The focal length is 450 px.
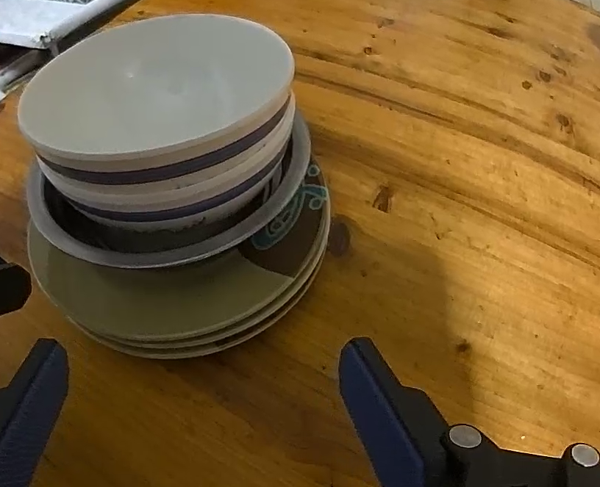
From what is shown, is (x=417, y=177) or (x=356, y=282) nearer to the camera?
(x=356, y=282)

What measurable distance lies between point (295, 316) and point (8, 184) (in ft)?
0.712

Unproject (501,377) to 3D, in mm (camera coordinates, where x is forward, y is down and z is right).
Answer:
(191, 61, 97)

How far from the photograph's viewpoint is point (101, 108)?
0.172 m

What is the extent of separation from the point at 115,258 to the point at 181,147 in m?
0.052

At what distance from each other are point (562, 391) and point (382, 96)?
0.745 feet

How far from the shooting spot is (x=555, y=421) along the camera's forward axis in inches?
6.95

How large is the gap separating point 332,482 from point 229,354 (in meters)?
0.074

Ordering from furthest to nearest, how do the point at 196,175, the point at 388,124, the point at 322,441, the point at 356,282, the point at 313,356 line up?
the point at 388,124, the point at 356,282, the point at 313,356, the point at 322,441, the point at 196,175

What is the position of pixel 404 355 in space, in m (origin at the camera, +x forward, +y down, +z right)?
(0.199, 0.051, 0.049)

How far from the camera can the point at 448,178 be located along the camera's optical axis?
0.870 feet

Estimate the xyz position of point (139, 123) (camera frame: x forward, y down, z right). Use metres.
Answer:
(0.177, -0.051, -0.067)

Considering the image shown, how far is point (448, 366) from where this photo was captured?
19.5cm

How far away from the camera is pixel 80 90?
16.9cm

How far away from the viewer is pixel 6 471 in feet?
0.205

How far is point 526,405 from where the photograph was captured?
0.183 meters

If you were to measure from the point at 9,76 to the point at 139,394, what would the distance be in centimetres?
94.6

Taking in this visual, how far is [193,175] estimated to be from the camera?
0.463 ft

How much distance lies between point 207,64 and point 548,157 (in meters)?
0.237

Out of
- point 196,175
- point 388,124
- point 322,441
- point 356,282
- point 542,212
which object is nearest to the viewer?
point 196,175

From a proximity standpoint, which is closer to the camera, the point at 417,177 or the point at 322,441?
the point at 322,441

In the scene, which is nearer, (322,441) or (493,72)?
(322,441)

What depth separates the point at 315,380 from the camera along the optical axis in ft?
0.628
